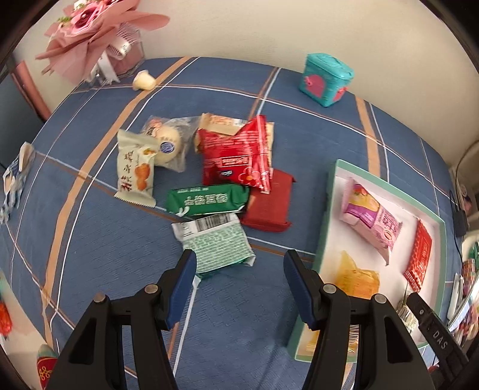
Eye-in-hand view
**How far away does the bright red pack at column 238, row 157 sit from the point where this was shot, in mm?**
Approx. 164 mm

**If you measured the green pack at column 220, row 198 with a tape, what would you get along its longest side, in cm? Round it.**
Approx. 8 cm

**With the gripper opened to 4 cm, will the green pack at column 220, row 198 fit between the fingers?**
Yep

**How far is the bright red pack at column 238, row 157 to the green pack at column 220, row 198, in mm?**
Approx. 41 mm

